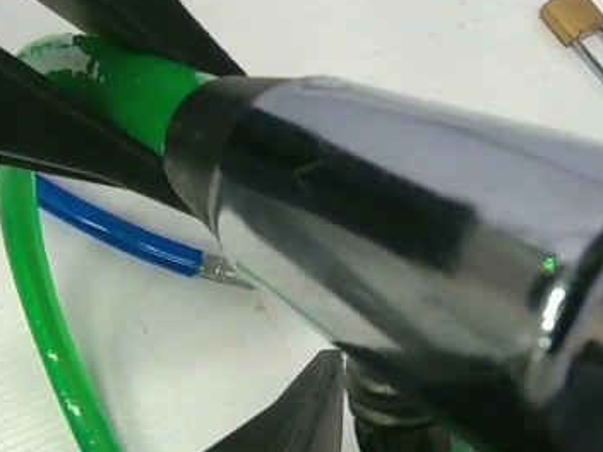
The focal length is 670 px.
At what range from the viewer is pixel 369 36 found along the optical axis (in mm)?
359

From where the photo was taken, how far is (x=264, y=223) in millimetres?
70

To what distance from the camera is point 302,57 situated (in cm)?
34.8

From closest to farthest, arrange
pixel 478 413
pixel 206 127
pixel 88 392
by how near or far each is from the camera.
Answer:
1. pixel 478 413
2. pixel 206 127
3. pixel 88 392

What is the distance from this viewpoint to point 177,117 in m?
0.095

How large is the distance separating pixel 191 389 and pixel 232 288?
1.80 inches

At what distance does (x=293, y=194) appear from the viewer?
66 millimetres

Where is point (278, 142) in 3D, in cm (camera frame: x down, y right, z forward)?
(-0.8, -0.2, 7.1)

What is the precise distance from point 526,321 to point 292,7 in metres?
0.340

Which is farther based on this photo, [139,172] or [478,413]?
[139,172]

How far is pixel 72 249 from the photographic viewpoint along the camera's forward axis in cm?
29.0

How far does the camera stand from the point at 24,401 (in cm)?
26.1

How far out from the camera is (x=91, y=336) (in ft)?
0.899

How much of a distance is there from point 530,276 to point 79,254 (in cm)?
26.7

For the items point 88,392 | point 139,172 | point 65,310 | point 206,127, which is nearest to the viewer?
point 206,127

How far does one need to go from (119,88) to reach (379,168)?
60mm

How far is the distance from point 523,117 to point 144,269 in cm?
20.4

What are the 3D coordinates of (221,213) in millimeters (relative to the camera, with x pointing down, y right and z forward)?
(-1, -9, 81)

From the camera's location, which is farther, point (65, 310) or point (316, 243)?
point (65, 310)

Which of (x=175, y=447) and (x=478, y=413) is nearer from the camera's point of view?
(x=478, y=413)

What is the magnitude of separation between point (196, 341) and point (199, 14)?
0.563ft

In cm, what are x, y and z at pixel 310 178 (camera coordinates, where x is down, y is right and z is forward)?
(-0.4, 0.1, 6.5)

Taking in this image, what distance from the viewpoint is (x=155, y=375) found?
0.269 m
